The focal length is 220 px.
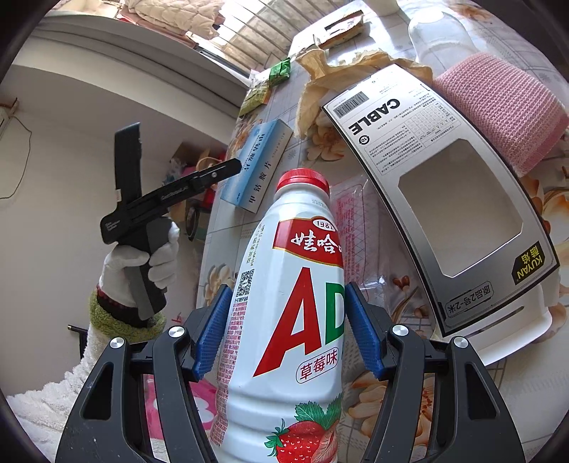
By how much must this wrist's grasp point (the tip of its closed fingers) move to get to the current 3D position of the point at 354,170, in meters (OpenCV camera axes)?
(0.057, -0.095, 0.053)

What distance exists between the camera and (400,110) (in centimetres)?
11.6

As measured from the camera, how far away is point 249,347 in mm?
82

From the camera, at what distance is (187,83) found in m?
0.945

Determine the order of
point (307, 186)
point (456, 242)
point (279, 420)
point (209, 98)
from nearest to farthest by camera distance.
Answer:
point (279, 420) < point (456, 242) < point (307, 186) < point (209, 98)

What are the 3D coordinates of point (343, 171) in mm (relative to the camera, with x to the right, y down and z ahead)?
(50, -59, 191)

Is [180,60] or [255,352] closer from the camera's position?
[255,352]

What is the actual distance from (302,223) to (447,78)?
0.163 m

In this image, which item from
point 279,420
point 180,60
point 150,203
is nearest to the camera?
point 279,420

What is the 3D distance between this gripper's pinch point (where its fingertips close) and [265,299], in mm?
41

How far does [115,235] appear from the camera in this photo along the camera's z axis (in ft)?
0.548

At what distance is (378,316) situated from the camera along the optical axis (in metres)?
0.087

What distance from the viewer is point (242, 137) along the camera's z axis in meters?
0.406

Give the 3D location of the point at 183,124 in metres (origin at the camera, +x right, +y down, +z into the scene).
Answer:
(-0.579, -0.617, 1.004)

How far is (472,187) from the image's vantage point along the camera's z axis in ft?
0.271

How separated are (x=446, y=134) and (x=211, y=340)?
0.539 ft

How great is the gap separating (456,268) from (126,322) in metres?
0.326

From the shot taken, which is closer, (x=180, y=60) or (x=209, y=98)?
(x=180, y=60)

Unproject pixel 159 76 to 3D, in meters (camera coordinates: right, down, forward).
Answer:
(-0.736, -0.911, 0.846)

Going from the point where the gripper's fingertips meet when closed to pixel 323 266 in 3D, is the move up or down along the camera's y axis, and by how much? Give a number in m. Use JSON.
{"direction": "up", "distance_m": 0.022}

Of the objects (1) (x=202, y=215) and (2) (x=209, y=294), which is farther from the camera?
(1) (x=202, y=215)

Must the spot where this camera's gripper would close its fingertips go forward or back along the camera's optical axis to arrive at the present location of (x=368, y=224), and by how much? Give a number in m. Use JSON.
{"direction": "forward", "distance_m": 0.031}

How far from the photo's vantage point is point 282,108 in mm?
321

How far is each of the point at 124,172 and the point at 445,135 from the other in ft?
0.850

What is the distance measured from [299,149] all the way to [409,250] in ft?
0.631

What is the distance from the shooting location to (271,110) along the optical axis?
1.152 ft

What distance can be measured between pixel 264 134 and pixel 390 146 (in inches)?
8.35
